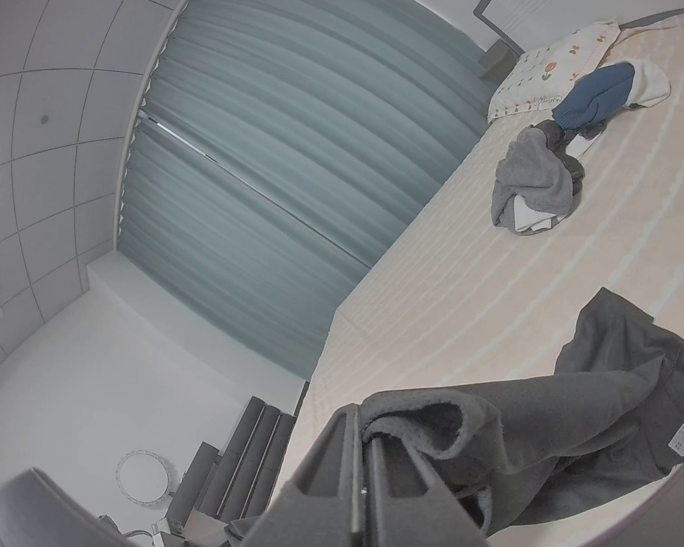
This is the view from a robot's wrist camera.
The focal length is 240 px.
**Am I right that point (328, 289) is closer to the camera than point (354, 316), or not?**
no

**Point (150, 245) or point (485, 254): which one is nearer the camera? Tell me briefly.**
Point (485, 254) sits closer.

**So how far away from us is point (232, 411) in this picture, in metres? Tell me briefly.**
The camera is 2.16 m from point (232, 411).

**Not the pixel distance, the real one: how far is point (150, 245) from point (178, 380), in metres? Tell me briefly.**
Best guess: 1.44 m.

